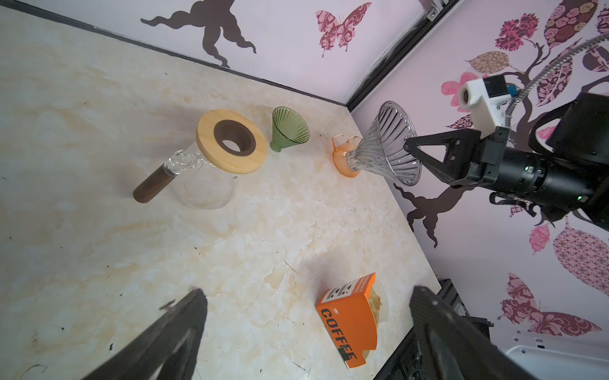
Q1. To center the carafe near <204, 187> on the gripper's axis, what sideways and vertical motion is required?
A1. Left: 17.8 centimeters; down: 8.8 centimeters.

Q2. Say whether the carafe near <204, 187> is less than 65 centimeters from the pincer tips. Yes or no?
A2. Yes.

